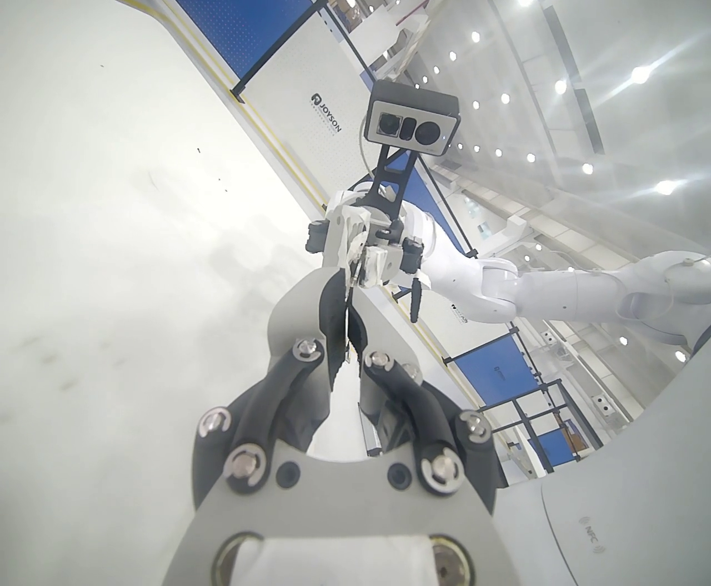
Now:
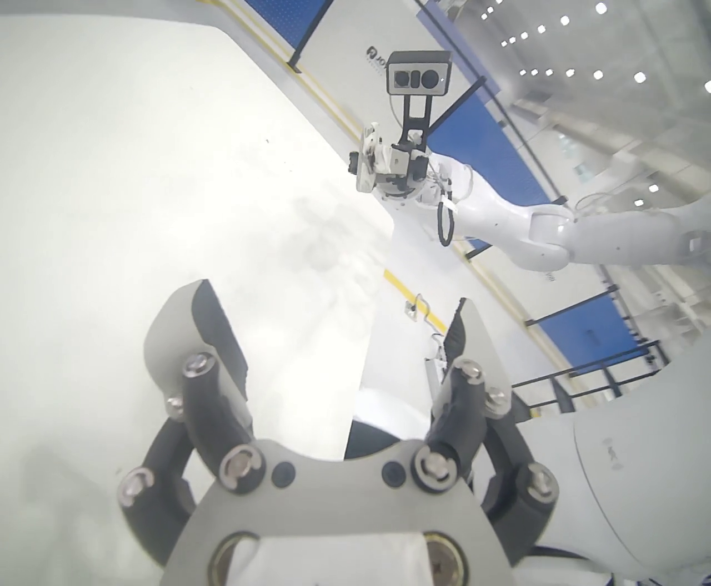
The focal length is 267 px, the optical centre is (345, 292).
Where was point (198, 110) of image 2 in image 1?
[104, 92]
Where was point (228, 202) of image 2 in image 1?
[126, 218]
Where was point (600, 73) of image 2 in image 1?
[499, 151]
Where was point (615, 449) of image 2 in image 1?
[593, 529]
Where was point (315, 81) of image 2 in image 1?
[257, 114]
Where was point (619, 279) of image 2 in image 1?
[517, 322]
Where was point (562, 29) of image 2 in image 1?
[473, 112]
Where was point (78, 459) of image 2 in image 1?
out of view
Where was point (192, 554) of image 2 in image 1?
on the gripper
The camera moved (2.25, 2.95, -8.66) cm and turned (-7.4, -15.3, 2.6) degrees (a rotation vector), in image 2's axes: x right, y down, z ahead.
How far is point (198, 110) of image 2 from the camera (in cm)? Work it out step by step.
In image 1: (104, 92)
Lens distortion: too large to triangulate
Depth by eye: about 37.2 cm
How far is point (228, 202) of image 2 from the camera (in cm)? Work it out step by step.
In image 1: (126, 218)
Lens distortion: too large to triangulate
Depth by eye: about 33.5 cm
